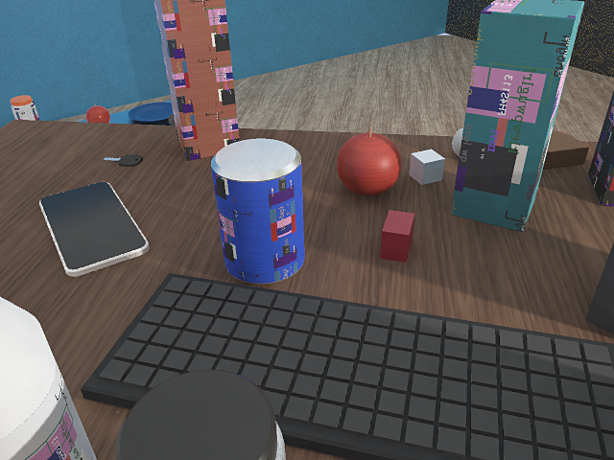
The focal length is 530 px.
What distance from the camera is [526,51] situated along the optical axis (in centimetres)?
44.2

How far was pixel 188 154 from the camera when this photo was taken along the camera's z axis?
67.1cm

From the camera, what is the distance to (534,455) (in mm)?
311

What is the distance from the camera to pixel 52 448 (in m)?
0.235

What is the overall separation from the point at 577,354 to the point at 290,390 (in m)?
0.202

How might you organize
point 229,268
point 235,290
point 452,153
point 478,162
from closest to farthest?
point 235,290
point 229,268
point 478,162
point 452,153

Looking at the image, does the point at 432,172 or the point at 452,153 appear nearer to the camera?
the point at 432,172

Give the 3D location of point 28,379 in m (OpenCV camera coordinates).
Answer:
(-0.113, 0.060, 0.215)

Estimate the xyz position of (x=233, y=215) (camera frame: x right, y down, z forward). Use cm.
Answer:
(-5.9, -1.2, 42.9)

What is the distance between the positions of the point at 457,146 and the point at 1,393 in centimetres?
55.7

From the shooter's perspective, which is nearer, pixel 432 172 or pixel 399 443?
pixel 399 443

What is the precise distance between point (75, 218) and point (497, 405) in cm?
43.8

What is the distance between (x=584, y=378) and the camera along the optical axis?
0.354 meters

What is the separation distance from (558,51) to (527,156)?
96 mm

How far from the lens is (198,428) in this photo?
0.686 ft

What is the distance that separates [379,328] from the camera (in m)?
0.397

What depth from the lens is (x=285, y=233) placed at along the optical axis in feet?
1.451
